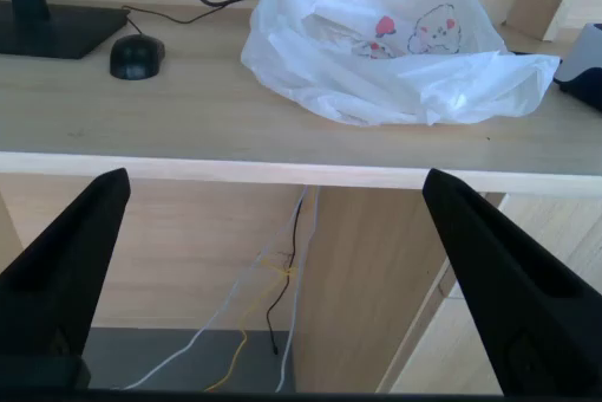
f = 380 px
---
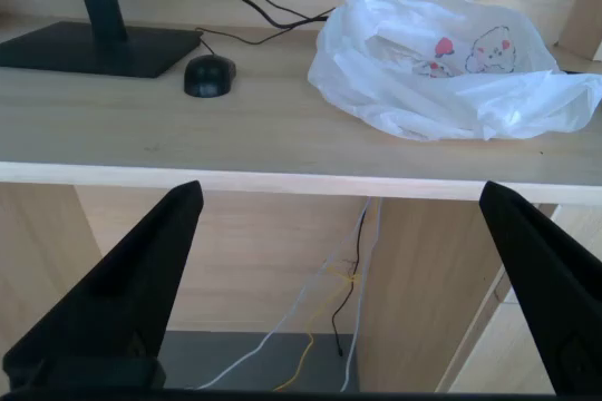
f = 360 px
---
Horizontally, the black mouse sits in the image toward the left.
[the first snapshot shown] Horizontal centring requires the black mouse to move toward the right.
